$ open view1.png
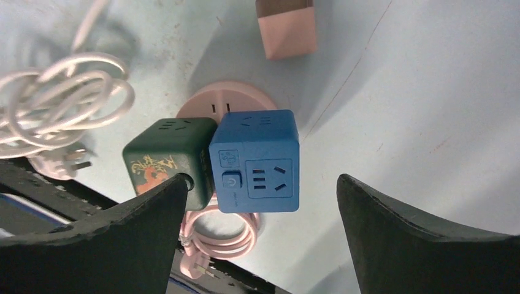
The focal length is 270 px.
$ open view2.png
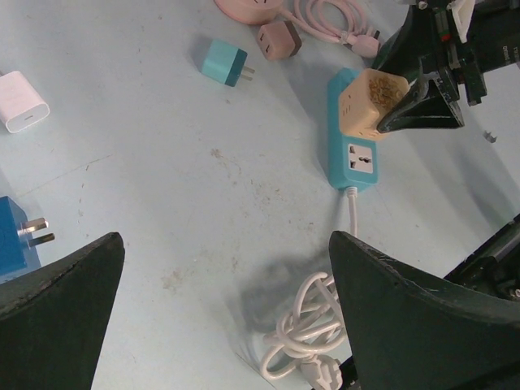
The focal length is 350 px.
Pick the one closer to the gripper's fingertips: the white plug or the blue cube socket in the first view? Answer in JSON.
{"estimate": "blue cube socket"}

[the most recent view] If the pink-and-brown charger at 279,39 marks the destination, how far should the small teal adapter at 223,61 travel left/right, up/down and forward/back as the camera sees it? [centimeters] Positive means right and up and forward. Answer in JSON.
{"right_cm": 6.9, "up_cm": 4.3, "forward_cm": 3.7}

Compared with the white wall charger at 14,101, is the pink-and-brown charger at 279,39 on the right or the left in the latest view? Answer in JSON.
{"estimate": "right"}

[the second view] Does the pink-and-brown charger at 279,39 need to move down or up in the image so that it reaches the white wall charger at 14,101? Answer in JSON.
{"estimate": "down"}

